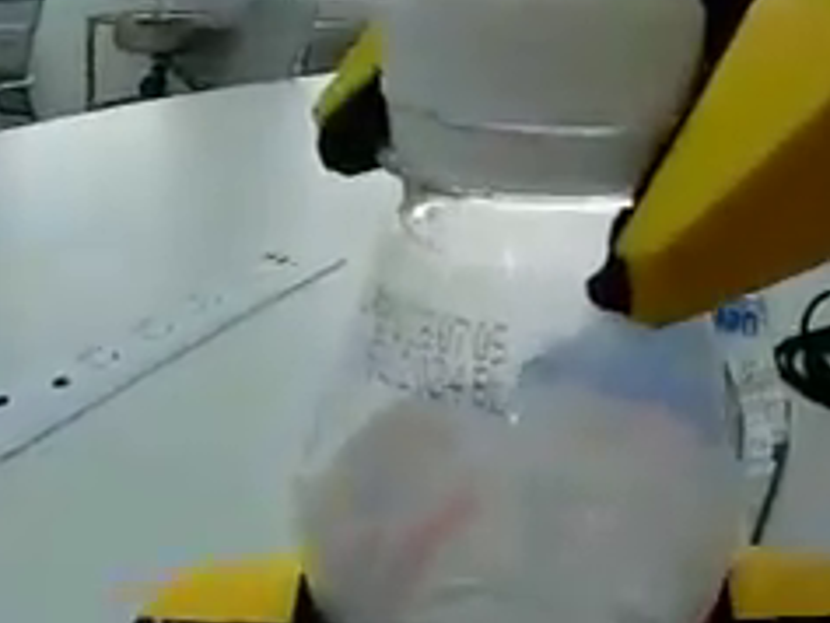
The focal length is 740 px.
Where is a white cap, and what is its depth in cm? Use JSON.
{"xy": [516, 75], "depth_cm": 6.8}
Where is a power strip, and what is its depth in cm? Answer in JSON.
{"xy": [145, 351], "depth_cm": 34.3}
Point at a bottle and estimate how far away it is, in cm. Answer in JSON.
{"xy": [516, 519], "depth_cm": 7.1}
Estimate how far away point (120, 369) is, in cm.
32.0
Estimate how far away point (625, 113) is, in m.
0.067
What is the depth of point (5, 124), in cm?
225.1
